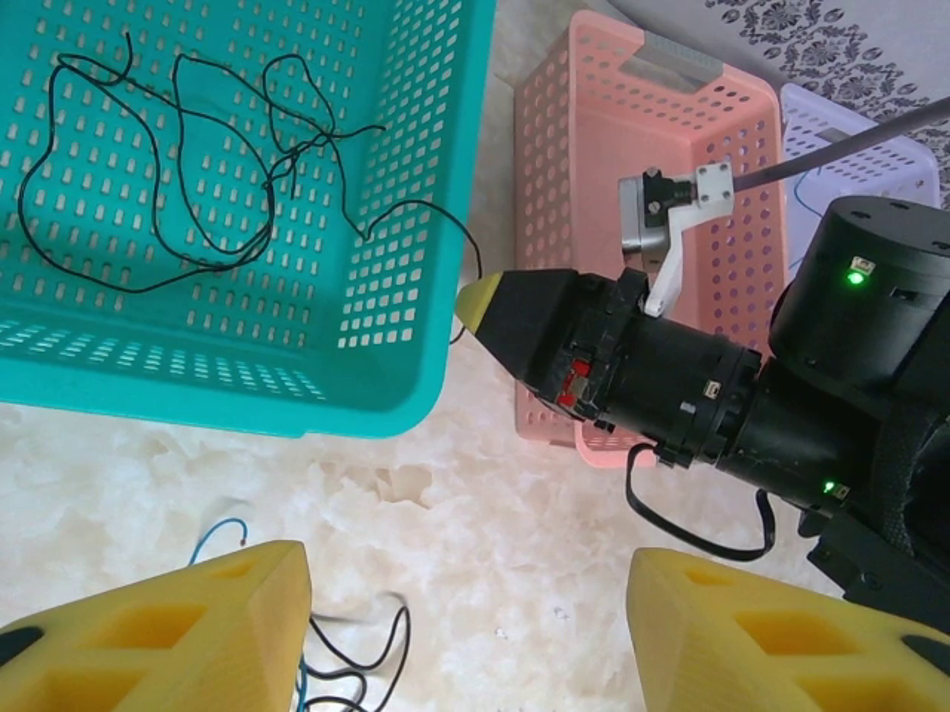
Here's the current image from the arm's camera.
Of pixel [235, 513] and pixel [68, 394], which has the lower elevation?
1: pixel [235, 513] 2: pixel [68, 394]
1: pixel [235, 513]
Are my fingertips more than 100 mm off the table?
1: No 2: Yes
2: Yes
